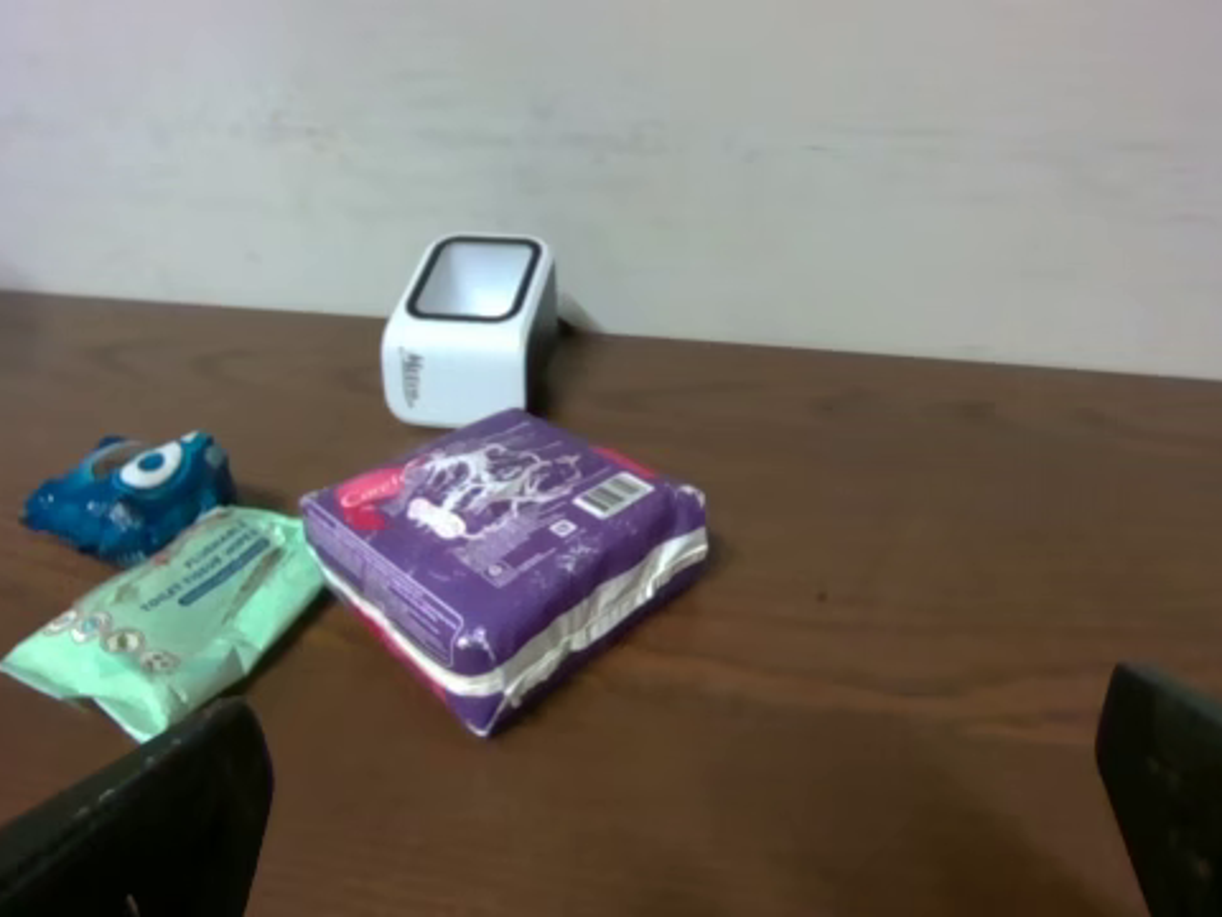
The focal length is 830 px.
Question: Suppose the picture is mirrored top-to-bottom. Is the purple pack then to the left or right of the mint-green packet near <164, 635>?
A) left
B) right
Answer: B

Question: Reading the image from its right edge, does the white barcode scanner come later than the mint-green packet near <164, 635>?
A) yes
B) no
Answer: B

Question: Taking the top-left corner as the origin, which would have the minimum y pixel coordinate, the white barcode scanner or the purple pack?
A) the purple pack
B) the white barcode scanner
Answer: B

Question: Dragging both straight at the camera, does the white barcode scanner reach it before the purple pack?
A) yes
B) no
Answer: B

